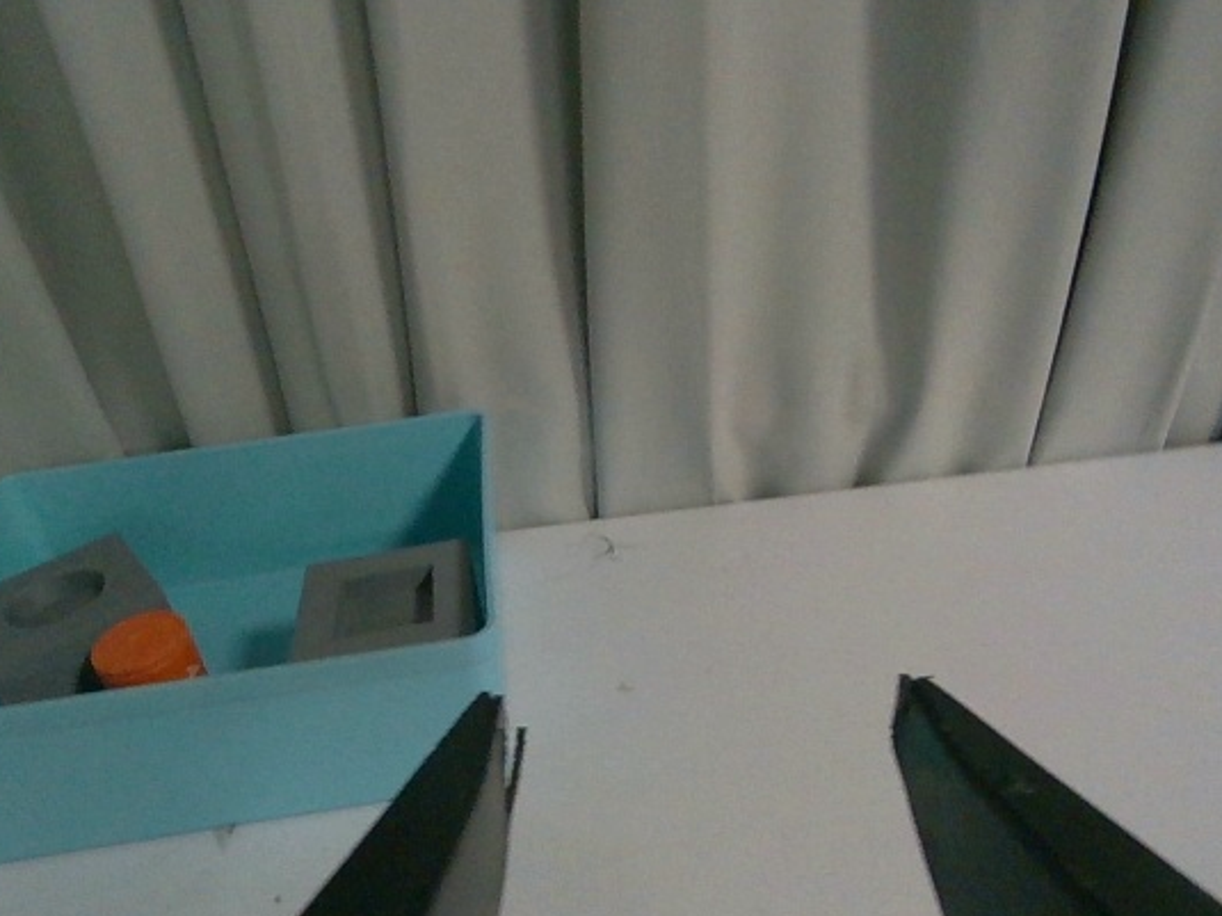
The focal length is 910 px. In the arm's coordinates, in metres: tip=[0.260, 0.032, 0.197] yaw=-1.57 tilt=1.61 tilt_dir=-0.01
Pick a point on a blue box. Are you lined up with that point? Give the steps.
Blue box: at (1, 789)
Going straight down, the gripper lands: below the picture
Offset right in the picture ≈ -0.306 m
Offset up in the picture ≈ 0.236 m
Picture right, in the arm's axes = (cos(yaw), sin(yaw)) = (cos(-1.57), sin(-1.57)) = (0.001, -1.000)
Picture up, in the arm's axes = (-sin(yaw), cos(yaw)) = (1.000, 0.001)
Move = offset right · picture right + offset up · picture up = -0.306 · (0.001, -1.000) + 0.236 · (1.000, 0.001) = (0.236, 0.306) m
Target = tip + move = (0.260, 0.032) + (0.236, 0.306) = (0.496, 0.338) m
Length of the move = √(0.236² + 0.306²) = 0.386 m
Lined up (within 0.02 m)? 0.386 ≥ 0.02, so no
